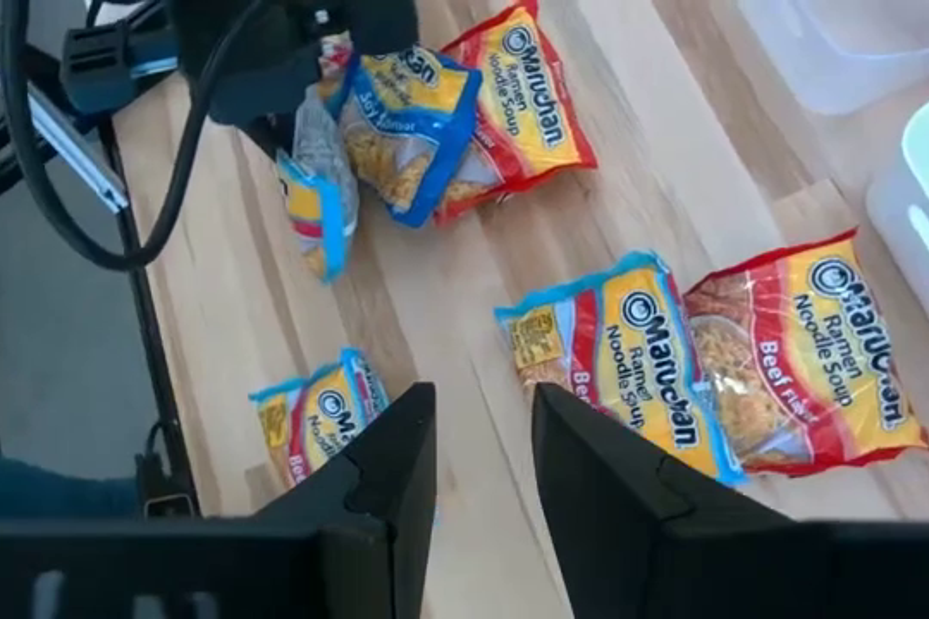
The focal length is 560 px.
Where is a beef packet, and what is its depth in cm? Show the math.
Location: (788, 324)
Edges: (762, 257), (836, 464)
Size in the image = √((836 − 762)² + (464 − 257)²) = 220 px
True size ≈ 12.1 cm
Depth = focal length × true size ÷ size in the image = 560 × 12.1 ÷ 220 = 30.8 cm
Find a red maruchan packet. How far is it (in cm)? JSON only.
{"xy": [532, 145], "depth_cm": 38.0}
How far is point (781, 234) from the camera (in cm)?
34.9
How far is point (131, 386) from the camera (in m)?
1.617
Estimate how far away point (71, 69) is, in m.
0.272
